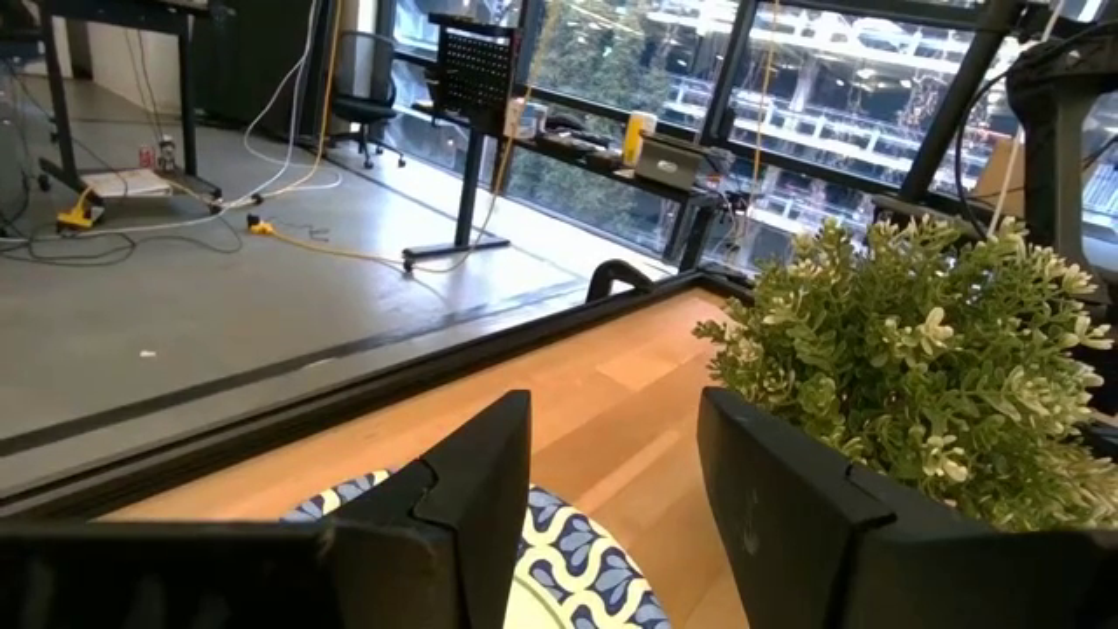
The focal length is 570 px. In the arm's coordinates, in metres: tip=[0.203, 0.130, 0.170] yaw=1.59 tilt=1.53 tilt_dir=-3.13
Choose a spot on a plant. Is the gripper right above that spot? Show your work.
Plant: pixel (898, 343)
Spot straight below the gripper: below the picture
Gap right in the picture ≈ 0.134 m
Gap up in the picture ≈ 0.118 m
Picture right, in the arm's axes = (cos(yaw), sin(yaw)) = (cos(1.59), sin(1.59)) = (-0.019, 1.000)
Picture up, in the arm's axes = (-sin(yaw), cos(yaw)) = (-1.000, -0.019)
Move = gap right * picture right + gap up * picture up = 0.134 * (-0.019, 1.000) + 0.118 * (-1.000, -0.019) = (-0.121, 0.132) m
Target = tip + move = (0.203, 0.130) + (-0.121, 0.132) = (0.082, 0.262) m
Distance to move = sqrt((-0.121)^2 + 0.132^2) = 0.179 m
Lined up (within 0.02 m)? 0.179 >= 0.02, so no
